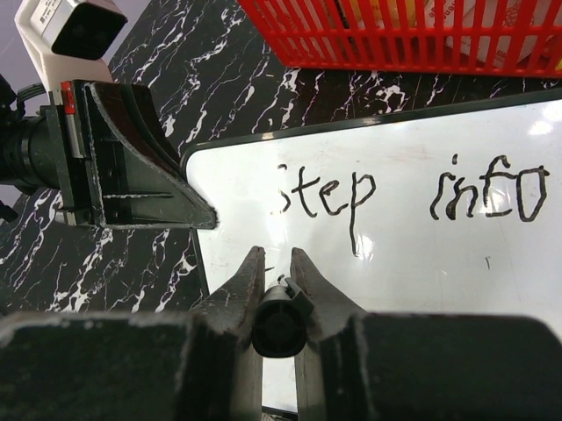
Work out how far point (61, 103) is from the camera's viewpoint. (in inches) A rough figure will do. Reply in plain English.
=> The distance from the camera to point (61, 103) is 9in.
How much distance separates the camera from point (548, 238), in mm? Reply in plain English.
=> Relative to the camera, point (548, 238) sits at a depth of 171mm.
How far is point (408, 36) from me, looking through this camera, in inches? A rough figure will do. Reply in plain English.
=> In this image, the depth of point (408, 36) is roughly 12in.
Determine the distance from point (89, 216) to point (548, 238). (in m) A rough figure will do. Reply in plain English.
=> From point (89, 216) to point (548, 238) it is 0.28m.
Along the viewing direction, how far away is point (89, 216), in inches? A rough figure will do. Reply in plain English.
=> Point (89, 216) has a depth from the camera of 10in.
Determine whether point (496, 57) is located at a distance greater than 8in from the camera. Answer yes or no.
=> yes
